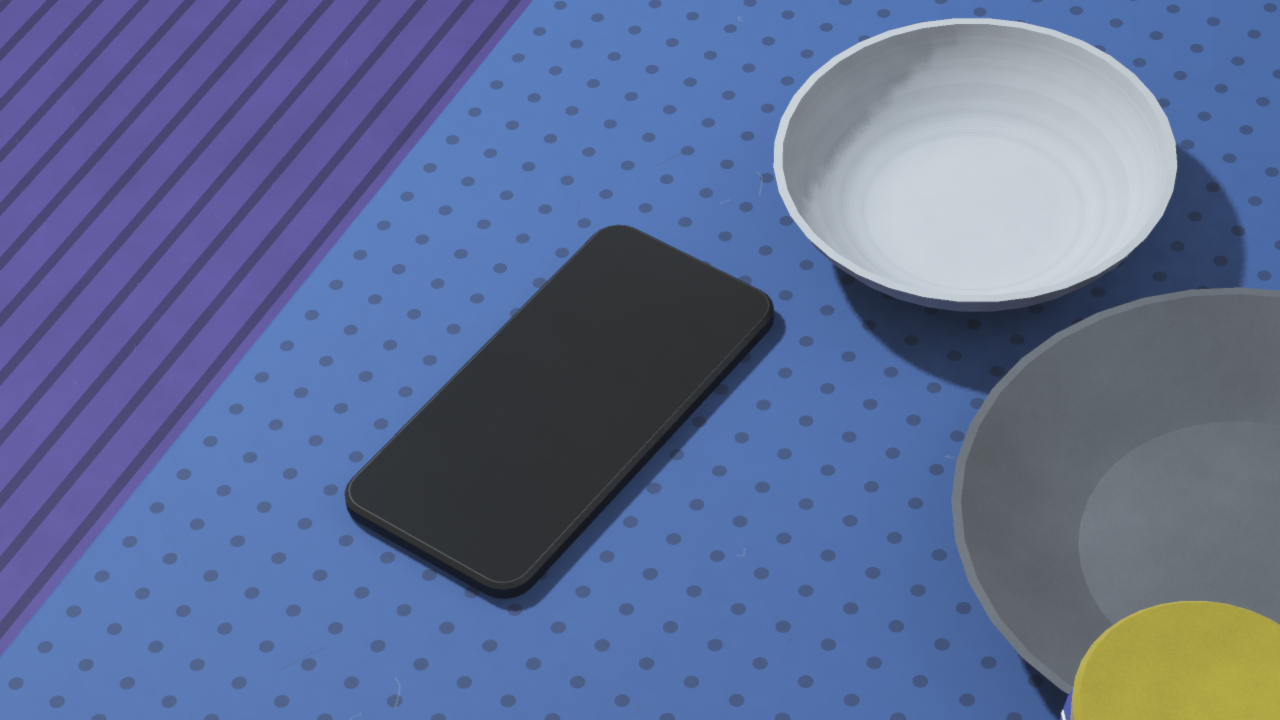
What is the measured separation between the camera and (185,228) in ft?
6.699

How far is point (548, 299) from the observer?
1.135m

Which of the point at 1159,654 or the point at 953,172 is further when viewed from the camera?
the point at 953,172

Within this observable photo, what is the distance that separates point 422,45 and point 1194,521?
3.784 ft

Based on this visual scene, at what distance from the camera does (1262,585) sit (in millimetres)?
1043

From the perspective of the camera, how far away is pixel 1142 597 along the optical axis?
1.043 m

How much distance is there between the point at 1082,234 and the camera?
3.762 ft

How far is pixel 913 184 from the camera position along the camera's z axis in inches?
46.02

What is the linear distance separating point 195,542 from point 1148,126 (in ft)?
1.173

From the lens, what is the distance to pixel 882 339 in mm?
1126

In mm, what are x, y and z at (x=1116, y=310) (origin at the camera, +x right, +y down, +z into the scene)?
(158, -16, 1096)

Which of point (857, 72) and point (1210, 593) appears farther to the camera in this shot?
point (857, 72)

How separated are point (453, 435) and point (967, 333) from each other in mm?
179

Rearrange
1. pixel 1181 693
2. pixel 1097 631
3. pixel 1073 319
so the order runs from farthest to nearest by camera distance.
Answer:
pixel 1073 319 → pixel 1097 631 → pixel 1181 693

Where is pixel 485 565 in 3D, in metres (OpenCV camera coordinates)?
(-0.049, 0.066, 1.060)

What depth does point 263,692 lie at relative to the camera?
104.1 cm

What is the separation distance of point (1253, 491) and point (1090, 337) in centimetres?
7.4
